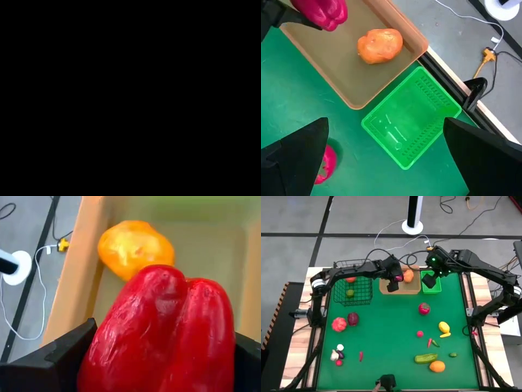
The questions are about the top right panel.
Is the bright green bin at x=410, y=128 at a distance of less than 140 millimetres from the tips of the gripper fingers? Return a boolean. False
